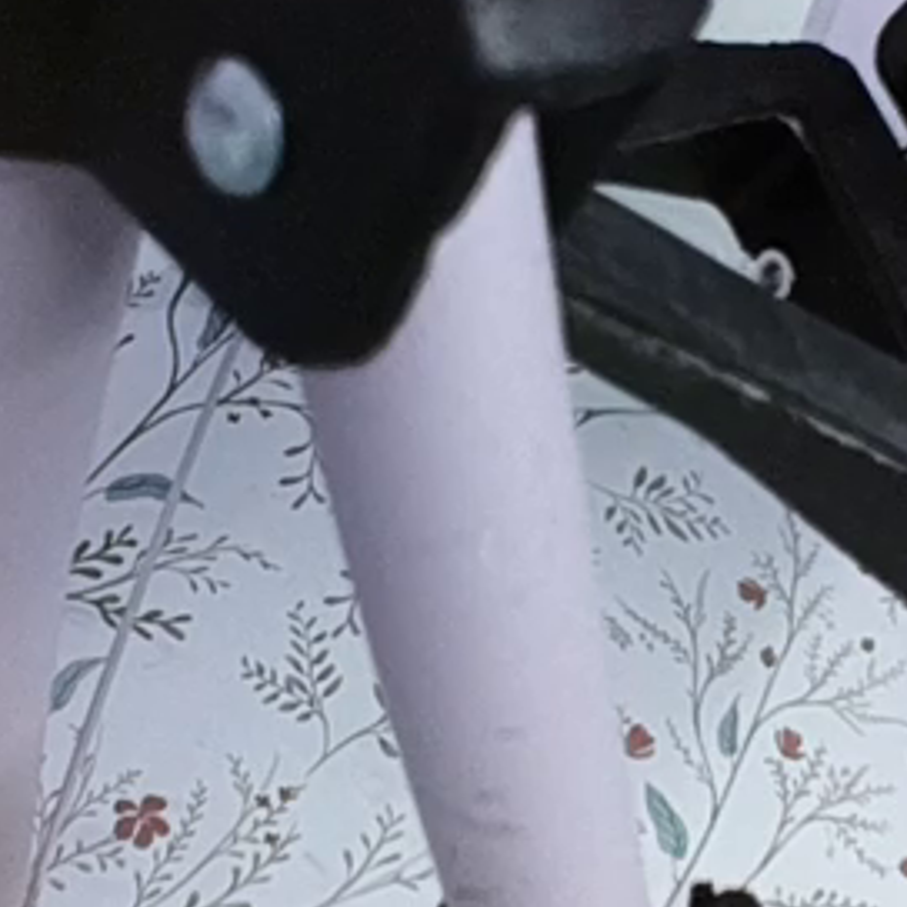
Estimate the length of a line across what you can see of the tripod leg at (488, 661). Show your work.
True span ≈ 1.2 cm
Endpoints: (381, 677), (602, 645)
Apparent span = sqrt((602 - 381)^2 + (677 - 645)^2) = 223 px
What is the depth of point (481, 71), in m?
0.040
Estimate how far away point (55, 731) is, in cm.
24.2
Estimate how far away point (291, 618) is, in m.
0.295
